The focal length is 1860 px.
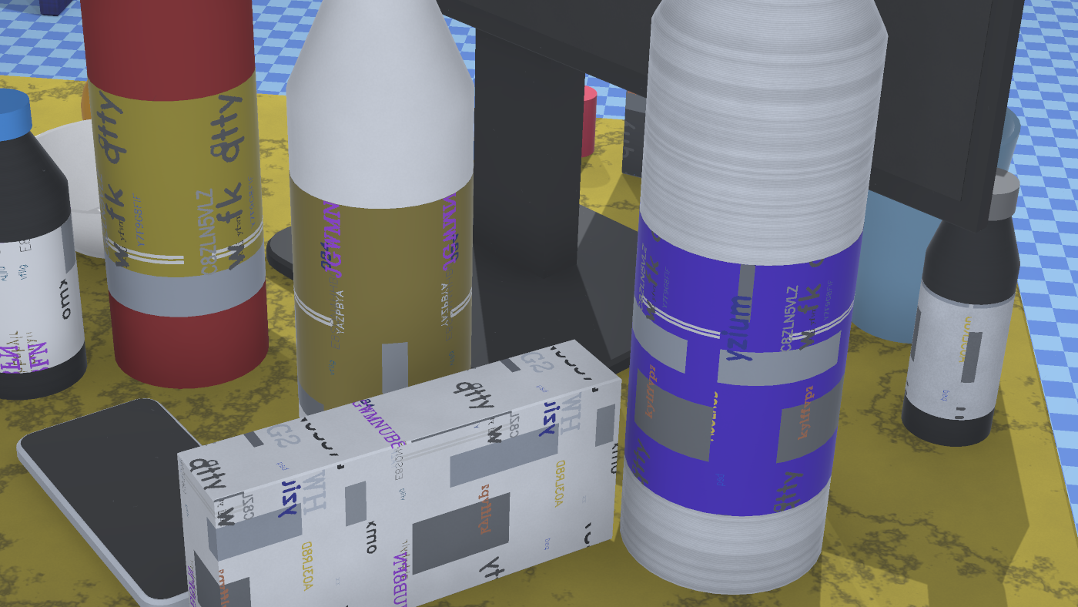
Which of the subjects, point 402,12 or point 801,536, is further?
point 801,536

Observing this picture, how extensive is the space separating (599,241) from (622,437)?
0.178m

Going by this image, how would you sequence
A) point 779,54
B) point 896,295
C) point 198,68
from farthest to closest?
point 896,295
point 198,68
point 779,54

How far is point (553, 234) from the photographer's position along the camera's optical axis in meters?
0.973

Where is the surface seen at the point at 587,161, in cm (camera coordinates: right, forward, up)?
(3.0, 113.2, 8.7)

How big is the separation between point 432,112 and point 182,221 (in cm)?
17.9

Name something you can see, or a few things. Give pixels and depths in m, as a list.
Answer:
- bottle (963, 325): 0.839 m
- box (407, 489): 0.725 m

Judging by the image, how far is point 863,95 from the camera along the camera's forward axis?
67.6 centimetres

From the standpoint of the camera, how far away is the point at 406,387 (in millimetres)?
780

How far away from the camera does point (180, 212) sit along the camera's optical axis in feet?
2.785

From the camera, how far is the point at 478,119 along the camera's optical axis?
3.202ft

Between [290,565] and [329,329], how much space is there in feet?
0.353

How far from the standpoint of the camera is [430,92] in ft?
2.376

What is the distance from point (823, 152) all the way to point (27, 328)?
0.396 m

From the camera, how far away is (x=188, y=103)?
0.824 meters

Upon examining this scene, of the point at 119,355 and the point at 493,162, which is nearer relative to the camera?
the point at 119,355

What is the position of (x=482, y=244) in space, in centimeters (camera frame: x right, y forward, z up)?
(-3.1, 100.9, 3.2)

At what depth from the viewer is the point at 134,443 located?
83.9cm
